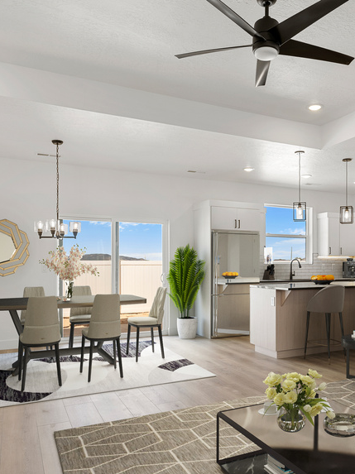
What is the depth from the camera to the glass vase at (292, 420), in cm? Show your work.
Edges: (276, 420), (304, 420)
Physical size across the line of sight ≈ 14.2 cm
Size in pixels = 304 - 276 = 28 px
Focal length ≈ 440 px
Depth = focal length * physical size / size in pixels = 440 * 14.2 / 28 = 223.1 cm
